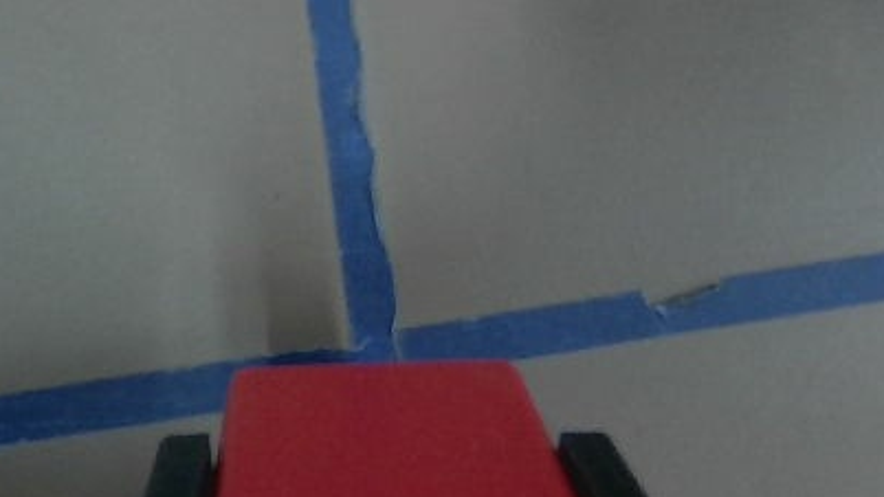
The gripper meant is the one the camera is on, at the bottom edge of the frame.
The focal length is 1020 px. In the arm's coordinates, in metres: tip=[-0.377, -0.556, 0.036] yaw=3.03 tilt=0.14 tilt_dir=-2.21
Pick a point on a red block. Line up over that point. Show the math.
Red block: at (390, 493)
Going straight down, the gripper lands at: (381, 490)
Gap right in the picture ~ -0.002 m
Gap up in the picture ~ 0.008 m
Picture right, in the arm's axes = (cos(yaw), sin(yaw)) = (cos(3.03), sin(3.03)) = (-0.994, 0.111)
Picture up, in the arm's axes = (-sin(yaw), cos(yaw)) = (-0.111, -0.994)
Move = gap right * picture right + gap up * picture up = -0.002 * (-0.994, 0.111) + 0.008 * (-0.111, -0.994) = (0.001, -0.008) m
Target = tip + move = (-0.377, -0.556) + (0.001, -0.008) = (-0.376, -0.564) m
Distance to move = sqrt(0.001**2 + (-0.008)**2) = 0.008 m
Lined up to begin with (within 0.02 m)? 0.008 < 0.02, so yes
